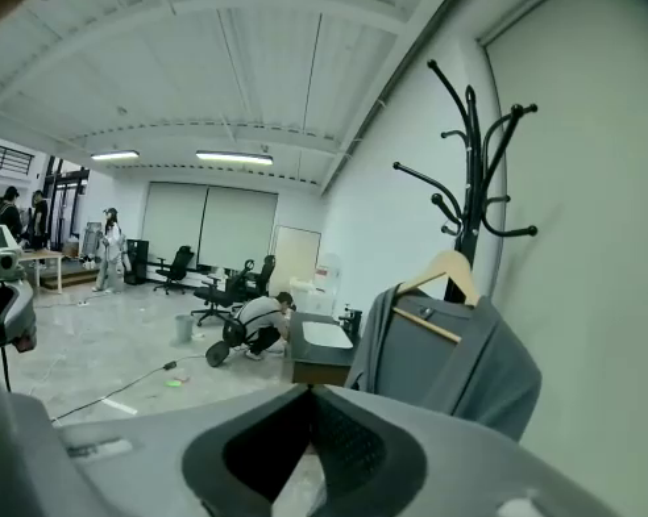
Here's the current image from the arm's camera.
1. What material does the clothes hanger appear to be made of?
Light-coloured wood
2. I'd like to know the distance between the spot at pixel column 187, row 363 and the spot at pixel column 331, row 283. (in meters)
1.74 meters
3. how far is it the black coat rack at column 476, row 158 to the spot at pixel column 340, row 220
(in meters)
2.35 meters
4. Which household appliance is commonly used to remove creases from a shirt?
An iron
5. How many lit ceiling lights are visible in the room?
Two
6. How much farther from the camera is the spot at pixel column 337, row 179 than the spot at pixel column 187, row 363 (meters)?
1.93 meters
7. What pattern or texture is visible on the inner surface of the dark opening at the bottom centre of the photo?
The right inner surface of the dark opening has a pattern of small perforations or dots.
